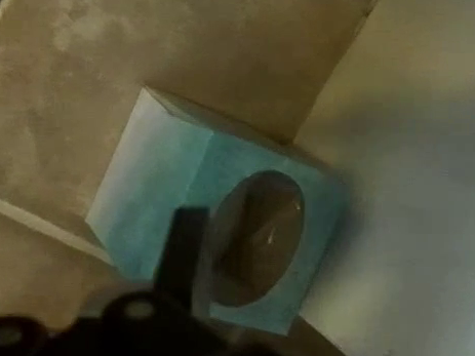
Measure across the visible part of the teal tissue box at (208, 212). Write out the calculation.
Physical size ~ 16.4 cm
Edges: (109, 167), (320, 263)
Size in the image = sqrt((320 - 109)**2 + (263 - 167)**2) = 232 px
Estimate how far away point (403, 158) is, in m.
0.516
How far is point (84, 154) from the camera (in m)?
0.535
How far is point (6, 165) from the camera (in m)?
0.511
